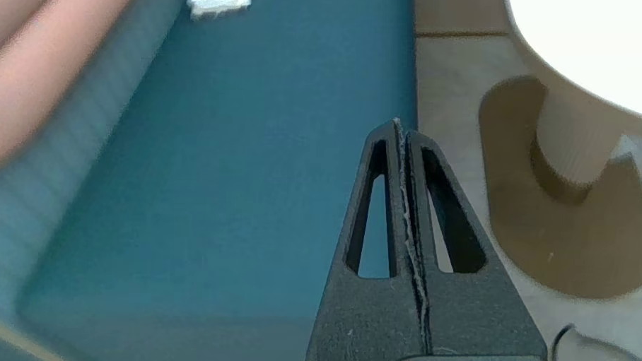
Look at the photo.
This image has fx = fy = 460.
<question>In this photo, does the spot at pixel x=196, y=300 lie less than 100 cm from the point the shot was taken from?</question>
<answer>Yes</answer>
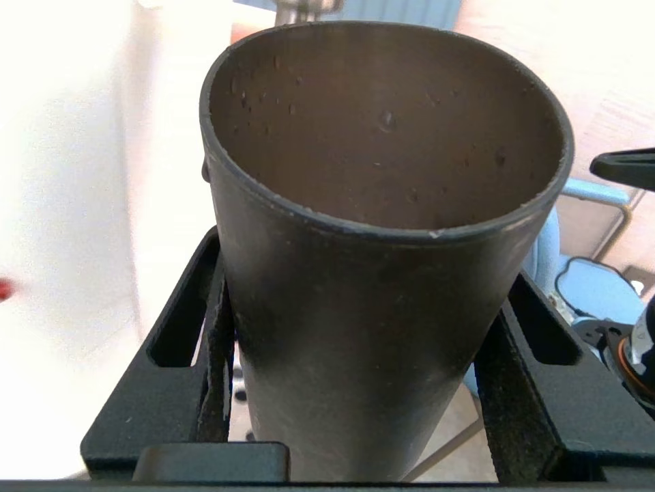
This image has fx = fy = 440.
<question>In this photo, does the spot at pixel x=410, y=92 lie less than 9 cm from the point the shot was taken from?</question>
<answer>No</answer>
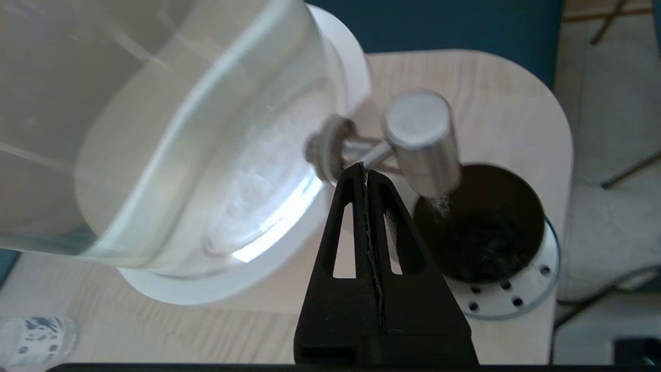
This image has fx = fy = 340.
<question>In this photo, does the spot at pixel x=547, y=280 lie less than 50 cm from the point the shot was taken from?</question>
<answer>Yes</answer>
